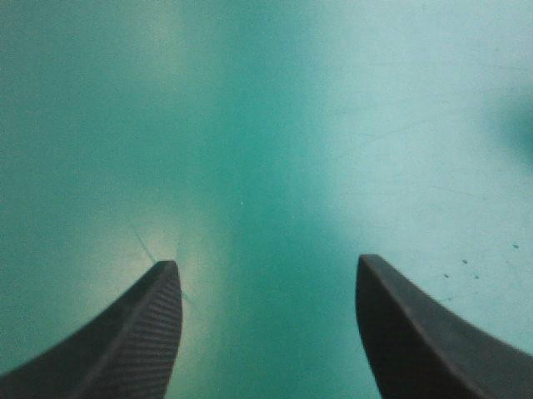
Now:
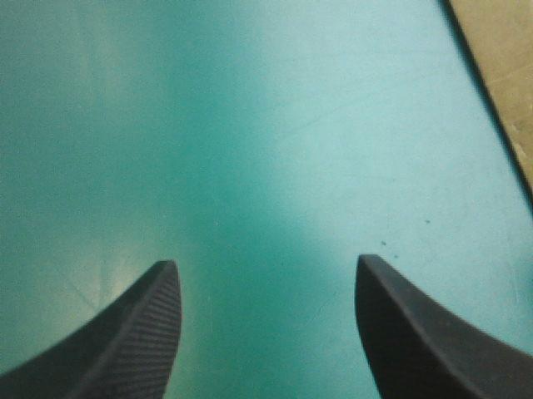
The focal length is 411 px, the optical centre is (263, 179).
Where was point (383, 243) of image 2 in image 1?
[464, 261]
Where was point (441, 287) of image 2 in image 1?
[523, 315]
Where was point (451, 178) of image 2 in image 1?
out of view
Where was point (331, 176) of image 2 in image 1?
[416, 187]
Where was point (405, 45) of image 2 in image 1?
[512, 59]
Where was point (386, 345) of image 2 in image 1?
on the gripper
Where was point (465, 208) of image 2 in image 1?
out of view
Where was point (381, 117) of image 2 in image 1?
[478, 132]
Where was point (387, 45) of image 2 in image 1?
[493, 58]
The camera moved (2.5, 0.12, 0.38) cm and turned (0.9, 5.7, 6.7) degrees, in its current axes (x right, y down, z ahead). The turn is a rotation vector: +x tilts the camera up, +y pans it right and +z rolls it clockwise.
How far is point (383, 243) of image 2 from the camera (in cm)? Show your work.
Same point in image 1: (464, 261)
Lens distortion: small
Without the rotation = (464, 261) rotated by (-0.9, -5.7, -6.7) degrees = (424, 243)
Parallax in x = 424 - 383 = 41 px
Pixels from centre = 424 - 263 = 161 px
Depth = (focal length × move right - pixels from centre × move ahead) / parallax = (411 × 2.5 - 161 × 0.38) / 41 = (1027.5 - 61.18) / 41 = 966.32 / 41 = 23.6 cm
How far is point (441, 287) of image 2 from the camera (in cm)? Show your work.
Same point in image 1: (523, 315)
Lens distortion: small
Without the rotation = (523, 315) rotated by (-0.9, -5.7, -6.7) degrees = (483, 287)
Parallax in x = 483 - 441 = 42 px
Pixels from centre = 483 - 263 = 220 px
Depth = (focal length × move right - pixels from centre × move ahead) / parallax = (411 × 2.5 - 220 × 0.38) / 42 = (1027.5 - 83.6) / 42 = 943.9 / 42 = 22.5 cm
